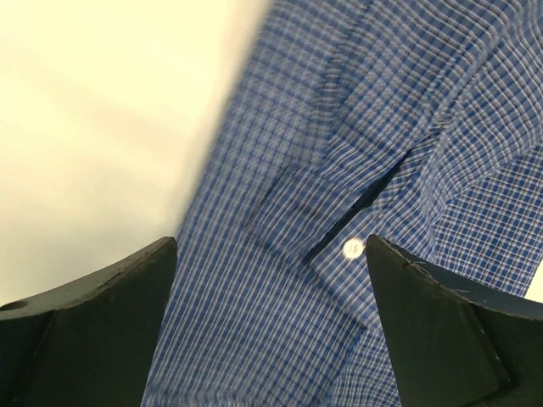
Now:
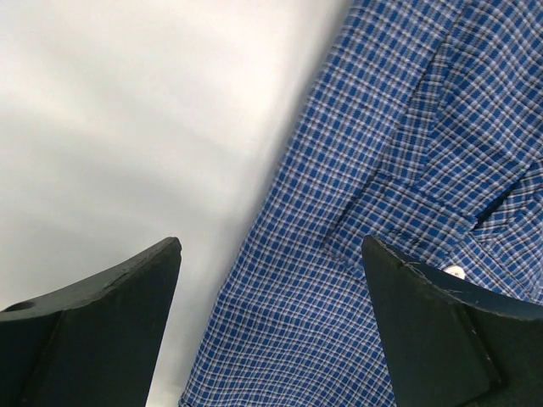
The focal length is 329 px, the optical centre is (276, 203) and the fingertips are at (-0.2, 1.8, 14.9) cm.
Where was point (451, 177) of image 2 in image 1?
[346, 163]
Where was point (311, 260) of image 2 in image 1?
[239, 238]
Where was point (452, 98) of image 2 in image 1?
[344, 101]
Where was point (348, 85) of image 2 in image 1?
[263, 92]
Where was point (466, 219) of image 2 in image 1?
[352, 193]
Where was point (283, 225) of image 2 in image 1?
[214, 207]
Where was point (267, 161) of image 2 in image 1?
[201, 154]
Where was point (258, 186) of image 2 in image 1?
[194, 175]
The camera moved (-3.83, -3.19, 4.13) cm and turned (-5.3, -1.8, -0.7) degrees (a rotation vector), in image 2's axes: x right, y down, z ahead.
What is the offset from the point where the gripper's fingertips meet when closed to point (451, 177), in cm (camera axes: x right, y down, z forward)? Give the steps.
In image 1: (346, 163)
Lens distortion: small
With the camera's turn undone = (346, 163) rotated by (5.3, 1.8, 0.7) degrees = (359, 132)
Disparity in x = 359 - 451 = -92 px
Pixels from centre = 359 - 276 = 83 px
Depth = (focal length * move right - pixels from centre * move ahead) / disparity = (329 * (-3.83) - 83 * 4.13) / (-92) = (-1260.07 - 342.79) / (-92) = -1602.86 / (-92) = 17.4 cm
Right of the camera ≈ 9.4 cm
Down from the camera ≈ -1.3 cm
Offset = (right, down, depth) - fingertips = (9.4, -1.3, 17.4) - (-0.2, 1.8, 14.9) = (9.6, -3.1, 2.5) cm
Between the fingers? no
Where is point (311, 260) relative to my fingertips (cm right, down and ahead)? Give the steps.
In image 1: (239, 238)
Lens distortion: small
With the camera's turn undone = (239, 238) rotated by (5.3, 1.8, 0.7) degrees = (249, 207)
Disparity in x = 249 - 311 = -62 px
Pixels from centre = 249 - 276 = -27 px
Depth = (focal length * move right - pixels from centre * move ahead) / disparity = (329 * (-3.83) - (-27) * 4.13) / (-62) = (-1260.07 - (-111.51)) / (-62) = -1148.56 / (-62) = 18.5 cm
Right of the camera = (x - centre x) * depth / focal length = (311 - 276) * 18.5 / 329 = 2.0 cm
Down from the camera = (y - centre y) * depth / focal length = (260 - 203) * 18.5 / 329 = 3.2 cm
Offset = (right, down, depth) - fingertips = (2.0, 3.2, 18.5) - (-0.2, 1.8, 14.9) = (2.2, 1.4, 3.6) cm
Between the fingers? no
